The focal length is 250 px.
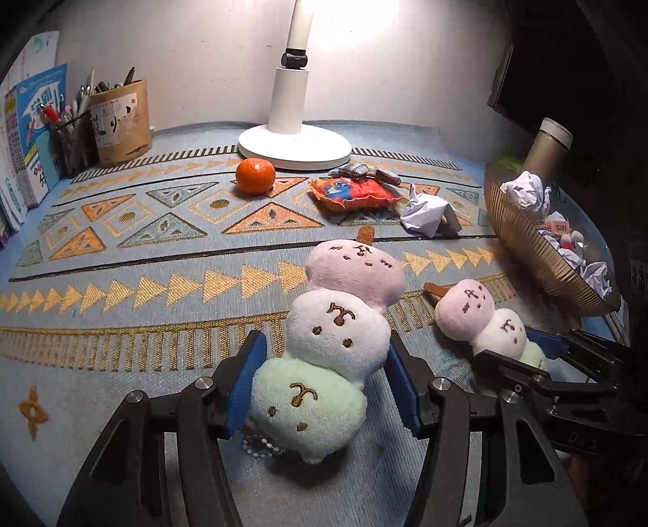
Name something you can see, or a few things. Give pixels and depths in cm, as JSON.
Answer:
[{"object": "coarse woven cloth", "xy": [161, 259], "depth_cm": 16.2}]

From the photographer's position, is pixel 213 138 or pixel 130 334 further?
pixel 213 138

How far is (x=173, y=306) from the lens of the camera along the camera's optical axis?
0.460 ft

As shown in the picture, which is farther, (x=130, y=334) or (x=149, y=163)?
(x=149, y=163)

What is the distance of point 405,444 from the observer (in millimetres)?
107

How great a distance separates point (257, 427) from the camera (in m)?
0.088

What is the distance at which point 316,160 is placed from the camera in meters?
0.270

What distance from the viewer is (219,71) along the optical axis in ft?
0.896

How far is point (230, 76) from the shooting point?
0.286 m

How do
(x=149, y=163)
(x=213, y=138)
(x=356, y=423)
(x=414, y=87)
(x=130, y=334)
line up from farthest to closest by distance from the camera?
(x=414, y=87) → (x=213, y=138) → (x=149, y=163) → (x=130, y=334) → (x=356, y=423)

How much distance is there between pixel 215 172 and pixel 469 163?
0.534m

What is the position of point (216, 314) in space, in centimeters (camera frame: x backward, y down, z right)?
(-14.3, 2.7, -6.5)

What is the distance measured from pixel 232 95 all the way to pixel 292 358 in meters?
0.408

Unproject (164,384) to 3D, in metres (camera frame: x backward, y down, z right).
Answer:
(-0.107, 0.062, -0.086)

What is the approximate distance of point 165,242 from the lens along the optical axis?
173 mm

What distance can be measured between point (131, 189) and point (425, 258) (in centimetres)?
32.5

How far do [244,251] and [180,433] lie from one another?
0.479ft

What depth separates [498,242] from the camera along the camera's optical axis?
10.26 inches
